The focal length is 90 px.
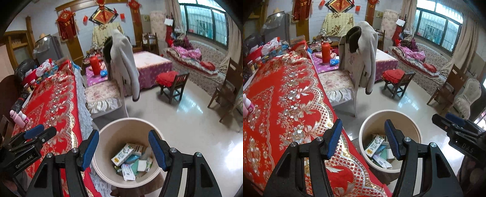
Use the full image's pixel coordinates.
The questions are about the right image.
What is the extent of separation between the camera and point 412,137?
365 millimetres

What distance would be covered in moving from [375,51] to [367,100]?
33.41 inches

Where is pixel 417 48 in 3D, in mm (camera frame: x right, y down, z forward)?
(1510, -1411, 2020)

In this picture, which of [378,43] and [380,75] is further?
[378,43]

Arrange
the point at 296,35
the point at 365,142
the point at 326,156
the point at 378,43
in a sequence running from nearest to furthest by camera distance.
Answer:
the point at 326,156 → the point at 365,142 → the point at 296,35 → the point at 378,43

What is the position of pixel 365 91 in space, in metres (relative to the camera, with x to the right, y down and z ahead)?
(0.023, -0.074, 0.899)

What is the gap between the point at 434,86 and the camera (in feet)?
5.122

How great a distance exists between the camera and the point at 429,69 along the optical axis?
1.699 metres

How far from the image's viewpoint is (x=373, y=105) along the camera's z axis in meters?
1.347

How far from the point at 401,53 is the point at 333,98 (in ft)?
6.937

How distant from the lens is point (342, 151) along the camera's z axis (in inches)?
8.60

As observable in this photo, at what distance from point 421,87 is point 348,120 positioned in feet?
5.936

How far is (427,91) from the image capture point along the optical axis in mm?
1775

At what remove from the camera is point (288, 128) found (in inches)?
8.89

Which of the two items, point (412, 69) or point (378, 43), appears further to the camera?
point (378, 43)

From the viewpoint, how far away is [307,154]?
6.1 centimetres

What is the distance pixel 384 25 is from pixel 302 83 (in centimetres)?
334.6

